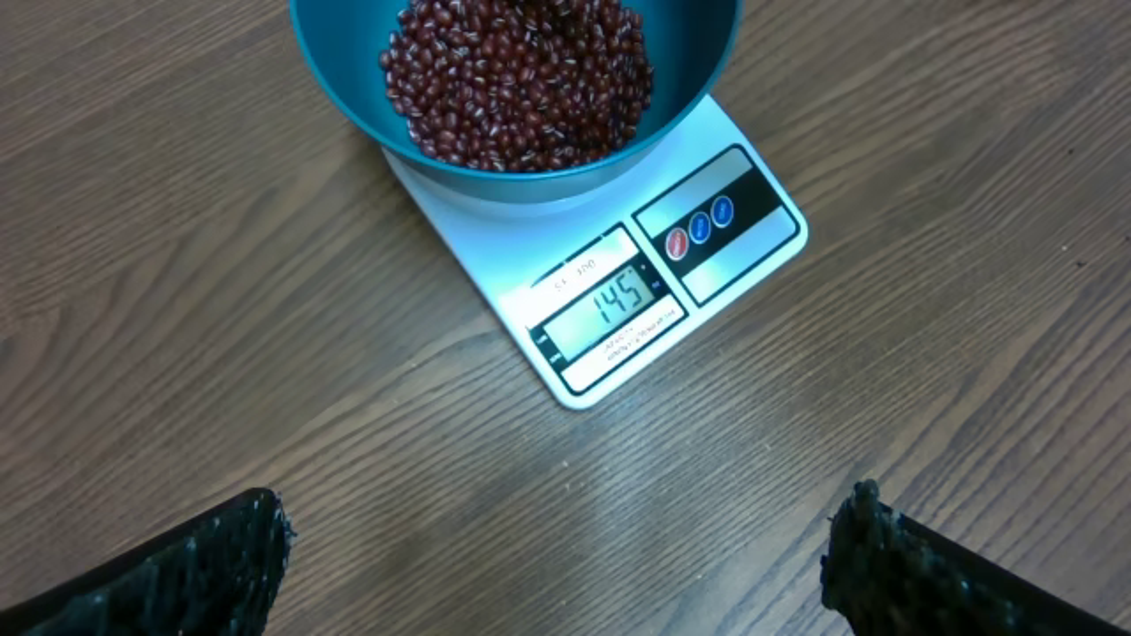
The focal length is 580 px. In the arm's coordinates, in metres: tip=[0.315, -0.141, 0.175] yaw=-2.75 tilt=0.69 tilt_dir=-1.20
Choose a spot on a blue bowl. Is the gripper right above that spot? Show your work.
Blue bowl: at (343, 27)
Spot straight below the gripper: (559, 480)
Gap right in the image ≈ -0.092 m
Gap up in the image ≈ 0.181 m
Image right, in the arm's axes = (cos(yaw), sin(yaw)) = (cos(-2.75), sin(-2.75)) = (-0.924, -0.382)
Image up, in the arm's axes = (-sin(yaw), cos(yaw)) = (0.382, -0.924)
Move = gap right * image right + gap up * image up = -0.092 * (-0.924, -0.382) + 0.181 * (0.382, -0.924) = (0.154, -0.132) m
New position = tip + move = (0.315, -0.141) + (0.154, -0.132) = (0.469, -0.273) m
Distance to move = sqrt(0.154^2 + (-0.132)^2) = 0.203 m
Lined up (within 0.02 m)? 0.203 >= 0.02, so no
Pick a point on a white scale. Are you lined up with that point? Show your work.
White scale: at (607, 271)
Spot straight below the gripper: (559, 480)
Gap right in the image ≈ 0.020 m
Gap up in the image ≈ 0.097 m
Image right, in the arm's axes = (cos(yaw), sin(yaw)) = (cos(-2.75), sin(-2.75)) = (-0.924, -0.382)
Image up, in the arm's axes = (-sin(yaw), cos(yaw)) = (0.382, -0.924)
Move = gap right * image right + gap up * image up = 0.020 * (-0.924, -0.382) + 0.097 * (0.382, -0.924) = (0.019, -0.097) m
New position = tip + move = (0.315, -0.141) + (0.019, -0.097) = (0.334, -0.238) m
Distance to move = sqrt(0.019^2 + (-0.097)^2) = 0.099 m
Lined up (within 0.02 m)? 0.099 >= 0.02, so no
